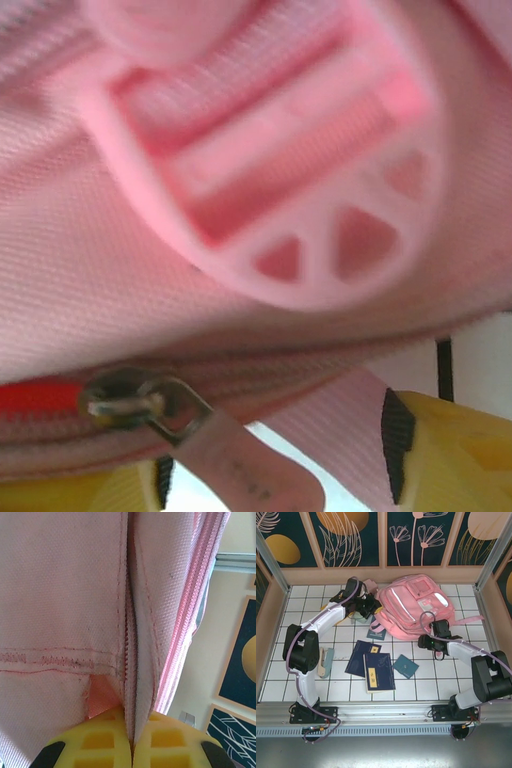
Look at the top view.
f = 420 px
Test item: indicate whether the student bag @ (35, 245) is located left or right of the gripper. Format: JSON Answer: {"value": "left"}
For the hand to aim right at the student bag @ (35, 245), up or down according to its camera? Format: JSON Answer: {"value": "up"}
